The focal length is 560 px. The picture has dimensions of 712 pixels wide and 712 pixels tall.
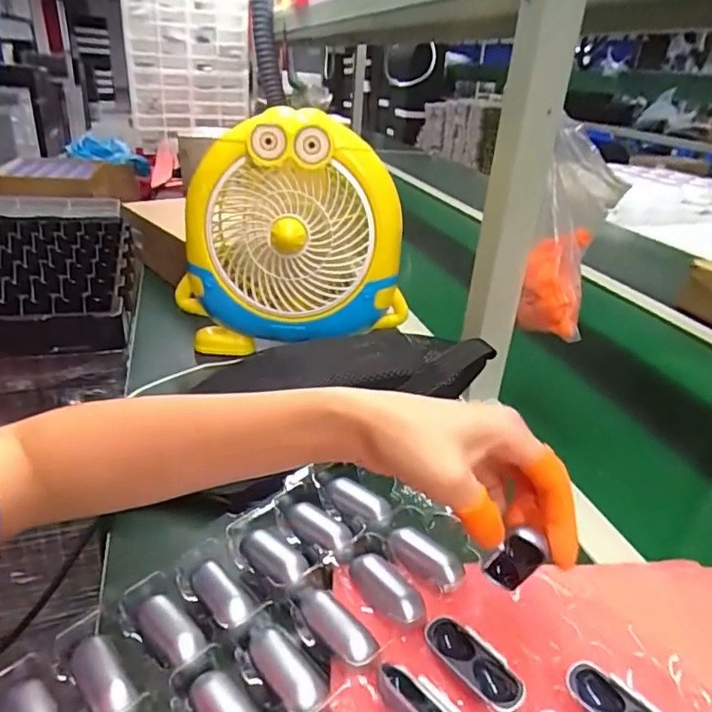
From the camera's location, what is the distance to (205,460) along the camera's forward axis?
12.88 inches

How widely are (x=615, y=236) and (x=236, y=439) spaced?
1611mm

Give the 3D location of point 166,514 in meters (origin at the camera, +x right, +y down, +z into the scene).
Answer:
(-0.152, 0.127, 0.444)

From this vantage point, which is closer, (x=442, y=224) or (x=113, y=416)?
(x=113, y=416)

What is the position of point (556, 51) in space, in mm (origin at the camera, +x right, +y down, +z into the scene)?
(161, -244, 445)

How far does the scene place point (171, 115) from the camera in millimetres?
2232

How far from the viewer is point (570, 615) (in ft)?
1.10

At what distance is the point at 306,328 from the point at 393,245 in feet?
0.46

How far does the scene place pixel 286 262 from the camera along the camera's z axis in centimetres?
62.3

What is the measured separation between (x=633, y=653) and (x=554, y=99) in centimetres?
42.0

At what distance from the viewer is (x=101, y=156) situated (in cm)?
238.4

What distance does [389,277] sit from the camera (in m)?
0.62

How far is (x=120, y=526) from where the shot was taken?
445 mm

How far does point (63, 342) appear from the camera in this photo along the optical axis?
1.799 feet

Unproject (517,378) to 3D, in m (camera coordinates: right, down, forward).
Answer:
(0.246, 0.035, 0.848)

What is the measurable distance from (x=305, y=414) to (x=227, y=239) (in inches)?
15.31

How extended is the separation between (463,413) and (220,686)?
19.5cm

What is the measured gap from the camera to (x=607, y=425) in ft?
2.81

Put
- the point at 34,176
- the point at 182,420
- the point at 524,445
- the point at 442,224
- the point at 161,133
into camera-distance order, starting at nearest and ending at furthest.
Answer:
the point at 524,445, the point at 182,420, the point at 442,224, the point at 34,176, the point at 161,133

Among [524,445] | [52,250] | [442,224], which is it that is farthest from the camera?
[442,224]

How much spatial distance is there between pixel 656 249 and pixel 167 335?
1.48 meters

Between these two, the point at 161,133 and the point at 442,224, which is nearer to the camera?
the point at 442,224
